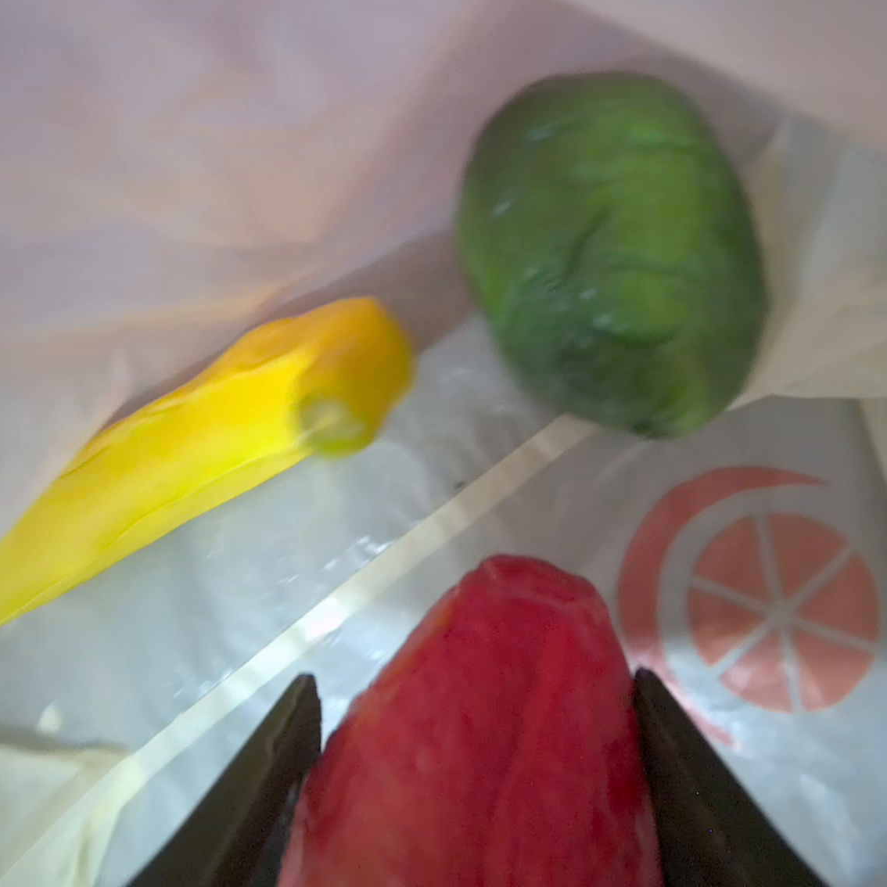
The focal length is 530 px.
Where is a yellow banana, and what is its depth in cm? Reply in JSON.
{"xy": [299, 393], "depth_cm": 12.0}
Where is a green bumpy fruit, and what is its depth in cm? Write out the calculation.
Pixel: (607, 233)
Edges: (536, 83), (695, 428)
Size in pixels = sqrt((695 - 536)**2 + (428 - 83)**2) = 380 px
Physical size ~ 7.0 cm
Depth = focal length * physical size / size in pixels = 530 * 7.0 / 380 = 9.8 cm
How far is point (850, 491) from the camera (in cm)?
13.2
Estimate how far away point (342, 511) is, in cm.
15.6
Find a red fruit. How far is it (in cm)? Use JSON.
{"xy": [476, 781], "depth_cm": 6.6}
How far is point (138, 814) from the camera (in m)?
0.162
